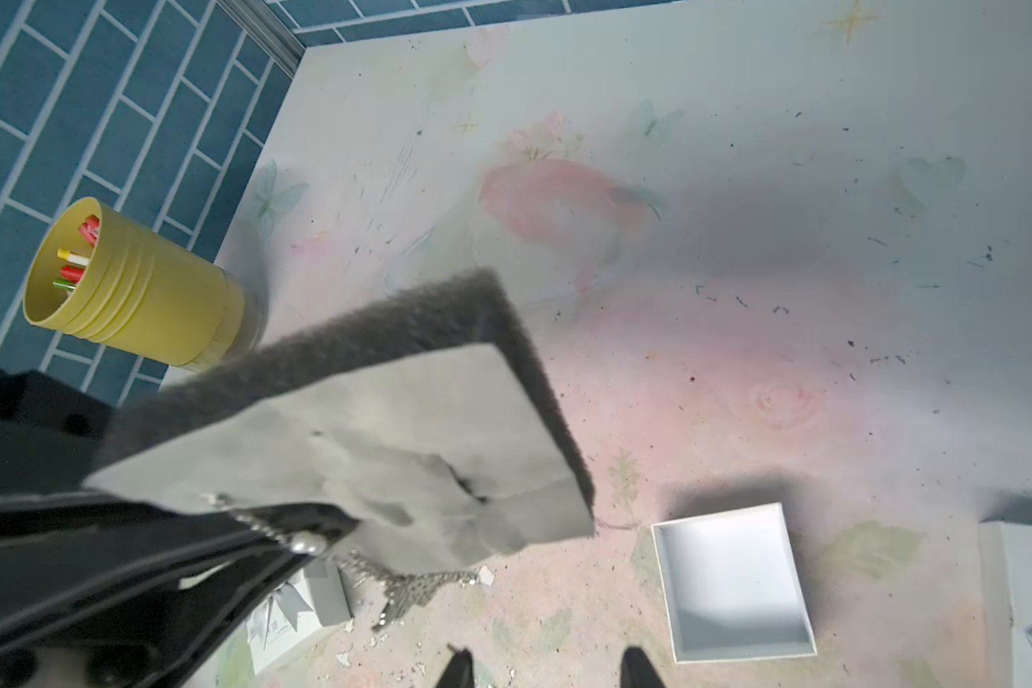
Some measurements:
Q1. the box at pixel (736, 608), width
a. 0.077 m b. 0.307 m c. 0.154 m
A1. a.

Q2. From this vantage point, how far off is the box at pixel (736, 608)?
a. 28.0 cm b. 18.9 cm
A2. a.

